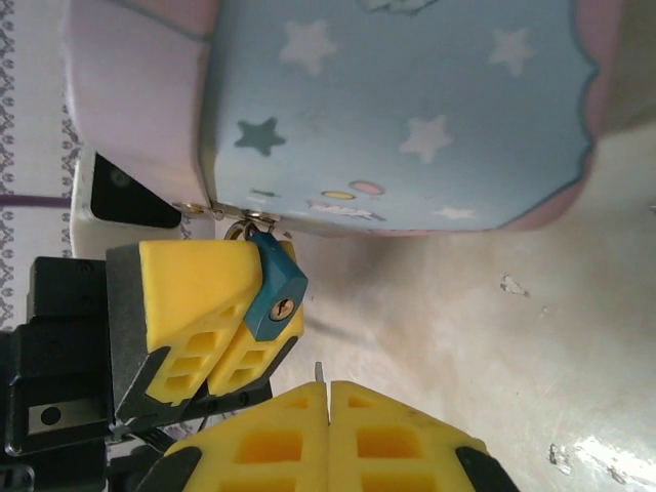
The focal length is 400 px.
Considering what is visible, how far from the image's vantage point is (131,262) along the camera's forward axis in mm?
128

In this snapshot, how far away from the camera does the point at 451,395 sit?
0.16 metres

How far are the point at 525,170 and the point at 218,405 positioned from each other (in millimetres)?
149

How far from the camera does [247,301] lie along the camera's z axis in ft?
0.39

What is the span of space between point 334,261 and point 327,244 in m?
0.02

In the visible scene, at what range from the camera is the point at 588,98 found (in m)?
0.06

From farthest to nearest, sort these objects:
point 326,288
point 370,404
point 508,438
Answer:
1. point 326,288
2. point 508,438
3. point 370,404

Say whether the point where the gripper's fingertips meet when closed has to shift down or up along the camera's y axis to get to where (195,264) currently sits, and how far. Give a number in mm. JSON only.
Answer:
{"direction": "up", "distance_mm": 31}

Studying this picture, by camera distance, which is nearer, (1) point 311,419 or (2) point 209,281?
(1) point 311,419

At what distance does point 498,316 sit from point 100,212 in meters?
0.17

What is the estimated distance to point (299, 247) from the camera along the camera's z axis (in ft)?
1.05

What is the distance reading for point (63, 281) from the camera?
0.496ft

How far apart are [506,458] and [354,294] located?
0.12m

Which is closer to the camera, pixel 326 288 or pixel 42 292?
pixel 42 292

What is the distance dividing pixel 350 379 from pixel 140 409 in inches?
5.38

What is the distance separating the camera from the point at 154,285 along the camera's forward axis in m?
0.12

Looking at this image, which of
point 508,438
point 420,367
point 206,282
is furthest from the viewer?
point 420,367

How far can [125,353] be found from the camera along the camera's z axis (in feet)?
0.41

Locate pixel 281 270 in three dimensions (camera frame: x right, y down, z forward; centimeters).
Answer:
(-1.3, 0.6, 11.6)

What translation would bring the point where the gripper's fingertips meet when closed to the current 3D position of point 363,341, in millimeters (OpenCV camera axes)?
(19, 17, 136)

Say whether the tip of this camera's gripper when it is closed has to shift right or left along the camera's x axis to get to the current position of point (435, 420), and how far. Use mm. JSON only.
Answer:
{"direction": "right", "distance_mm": 19}

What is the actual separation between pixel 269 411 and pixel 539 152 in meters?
0.07

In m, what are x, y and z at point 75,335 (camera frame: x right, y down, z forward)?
(-0.094, 0.032, 0.149)

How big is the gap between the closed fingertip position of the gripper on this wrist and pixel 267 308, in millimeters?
35

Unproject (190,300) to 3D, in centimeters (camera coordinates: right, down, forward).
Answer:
(-3.9, 1.4, 11.5)

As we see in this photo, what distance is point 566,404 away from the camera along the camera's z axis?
11.8cm

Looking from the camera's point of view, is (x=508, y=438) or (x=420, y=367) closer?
(x=508, y=438)
